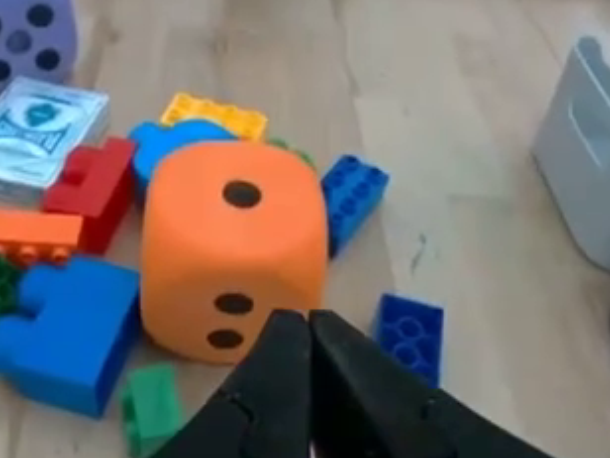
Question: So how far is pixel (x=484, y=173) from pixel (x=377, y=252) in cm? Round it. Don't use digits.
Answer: eleven centimetres

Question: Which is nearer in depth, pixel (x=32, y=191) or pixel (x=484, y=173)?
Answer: pixel (x=32, y=191)

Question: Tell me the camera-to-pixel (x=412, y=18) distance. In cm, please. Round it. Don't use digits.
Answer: fifty-seven centimetres

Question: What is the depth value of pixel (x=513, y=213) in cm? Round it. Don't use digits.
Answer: forty-two centimetres

